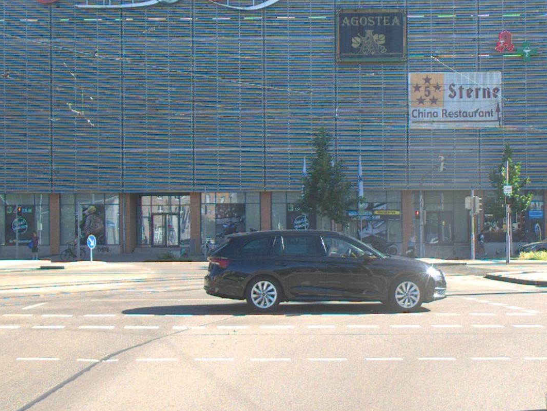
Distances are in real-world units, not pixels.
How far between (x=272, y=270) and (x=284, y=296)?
1.65 feet

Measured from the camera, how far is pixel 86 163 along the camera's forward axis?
6391cm

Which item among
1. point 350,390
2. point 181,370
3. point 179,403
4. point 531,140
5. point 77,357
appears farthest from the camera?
point 531,140

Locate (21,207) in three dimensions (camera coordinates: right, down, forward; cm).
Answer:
(-1634, 16, 5481)

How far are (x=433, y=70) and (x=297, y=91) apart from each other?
10.3m

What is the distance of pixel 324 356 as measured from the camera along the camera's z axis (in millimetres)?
10377

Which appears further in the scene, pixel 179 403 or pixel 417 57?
pixel 417 57

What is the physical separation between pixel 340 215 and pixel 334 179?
7.92 feet

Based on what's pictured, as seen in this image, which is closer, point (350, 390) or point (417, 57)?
point (350, 390)

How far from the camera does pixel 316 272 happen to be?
1524 cm

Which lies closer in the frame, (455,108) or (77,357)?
(77,357)

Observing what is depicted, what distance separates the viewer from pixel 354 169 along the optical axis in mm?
62359

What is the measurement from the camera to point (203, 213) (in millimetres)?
63538

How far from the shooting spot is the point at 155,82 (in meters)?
63.6

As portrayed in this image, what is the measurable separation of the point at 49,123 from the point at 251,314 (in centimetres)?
5217

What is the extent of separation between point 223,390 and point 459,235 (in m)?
58.3

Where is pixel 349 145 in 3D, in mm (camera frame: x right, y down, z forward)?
(5691, -4308, 62578)

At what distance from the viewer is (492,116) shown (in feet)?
203

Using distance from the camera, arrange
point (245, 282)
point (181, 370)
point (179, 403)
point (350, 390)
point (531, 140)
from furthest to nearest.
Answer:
point (531, 140)
point (245, 282)
point (181, 370)
point (350, 390)
point (179, 403)

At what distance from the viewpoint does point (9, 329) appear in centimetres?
1254

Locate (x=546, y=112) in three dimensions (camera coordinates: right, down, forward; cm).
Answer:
(2044, -666, 6168)

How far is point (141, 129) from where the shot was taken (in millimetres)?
63501

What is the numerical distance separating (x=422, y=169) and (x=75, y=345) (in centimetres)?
5319
